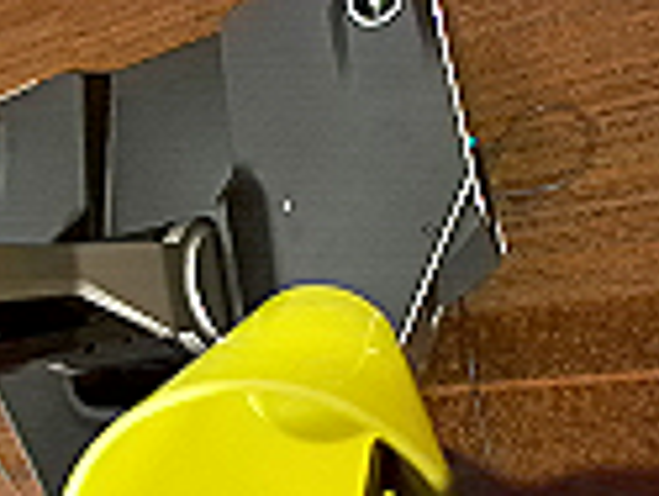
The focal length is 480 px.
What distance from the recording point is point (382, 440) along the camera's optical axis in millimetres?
109

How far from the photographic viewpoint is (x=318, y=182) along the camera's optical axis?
45.7 cm

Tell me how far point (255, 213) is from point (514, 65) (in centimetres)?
37.1

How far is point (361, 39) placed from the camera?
463 millimetres

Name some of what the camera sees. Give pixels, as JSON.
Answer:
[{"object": "yellow bowl", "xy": [276, 408]}]

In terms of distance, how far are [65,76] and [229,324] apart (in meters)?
0.400

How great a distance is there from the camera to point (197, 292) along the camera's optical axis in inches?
15.61

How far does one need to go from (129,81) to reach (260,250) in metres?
0.326

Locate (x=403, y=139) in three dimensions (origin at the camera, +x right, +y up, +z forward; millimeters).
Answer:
(68, 100, 438)

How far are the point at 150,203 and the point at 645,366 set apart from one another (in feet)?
2.131

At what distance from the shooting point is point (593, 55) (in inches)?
22.87

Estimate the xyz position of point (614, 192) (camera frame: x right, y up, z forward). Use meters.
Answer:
(0.352, 0.069, 0.584)

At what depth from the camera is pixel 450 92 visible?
1.410 feet

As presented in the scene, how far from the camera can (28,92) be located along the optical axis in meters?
0.603

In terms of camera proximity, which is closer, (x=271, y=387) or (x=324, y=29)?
(x=271, y=387)

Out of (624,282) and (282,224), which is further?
(624,282)

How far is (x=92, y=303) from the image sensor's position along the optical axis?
0.340 metres

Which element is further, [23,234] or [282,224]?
[23,234]
